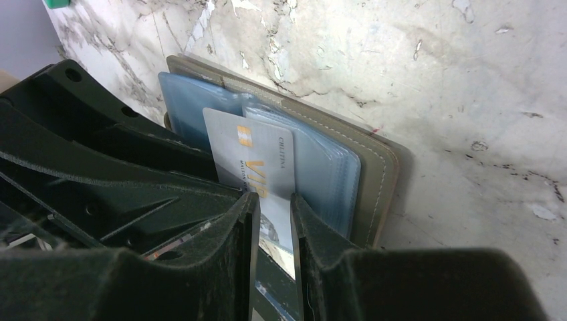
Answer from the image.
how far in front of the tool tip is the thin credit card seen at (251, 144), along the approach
It's 0.019 metres.
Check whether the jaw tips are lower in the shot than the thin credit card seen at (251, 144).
Yes.
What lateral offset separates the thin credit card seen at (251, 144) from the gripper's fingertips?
Estimate: 0.012 metres left.
